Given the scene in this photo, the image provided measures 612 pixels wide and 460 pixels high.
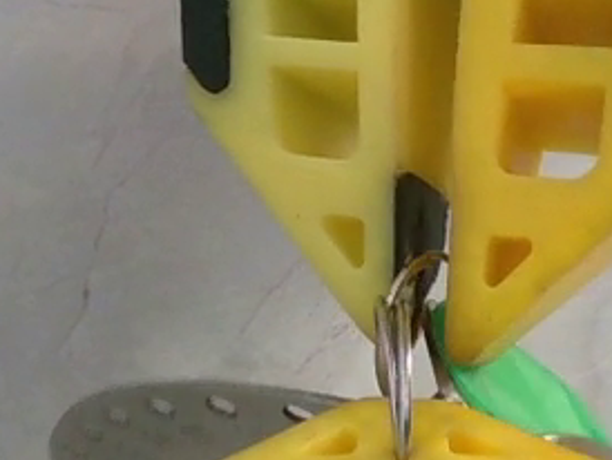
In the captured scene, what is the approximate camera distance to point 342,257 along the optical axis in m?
0.10

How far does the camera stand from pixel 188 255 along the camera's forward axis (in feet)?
1.07

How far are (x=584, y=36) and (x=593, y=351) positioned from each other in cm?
21.0

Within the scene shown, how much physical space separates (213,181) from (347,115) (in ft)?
0.81

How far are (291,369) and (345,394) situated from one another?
2.0 cm

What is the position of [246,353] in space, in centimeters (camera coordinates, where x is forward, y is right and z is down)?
(29.9, -1.9, 4.0)

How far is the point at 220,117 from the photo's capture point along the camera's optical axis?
0.330ft

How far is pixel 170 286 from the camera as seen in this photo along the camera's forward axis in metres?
0.32

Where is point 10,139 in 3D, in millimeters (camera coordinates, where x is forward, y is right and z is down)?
(375, -122, -38)

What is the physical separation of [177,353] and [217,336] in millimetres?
14

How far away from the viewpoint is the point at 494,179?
0.09 metres

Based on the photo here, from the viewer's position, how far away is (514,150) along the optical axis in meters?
0.09

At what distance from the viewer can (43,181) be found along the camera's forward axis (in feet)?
1.17

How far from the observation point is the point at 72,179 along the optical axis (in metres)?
0.36

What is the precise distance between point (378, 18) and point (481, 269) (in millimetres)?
29

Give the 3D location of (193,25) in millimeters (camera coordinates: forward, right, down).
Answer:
(99, -13, -23)

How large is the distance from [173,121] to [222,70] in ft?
0.91

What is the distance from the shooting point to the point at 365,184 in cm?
9.5
